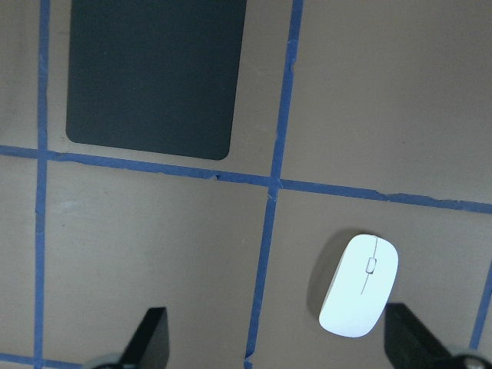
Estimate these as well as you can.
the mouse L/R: right
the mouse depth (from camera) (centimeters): 36
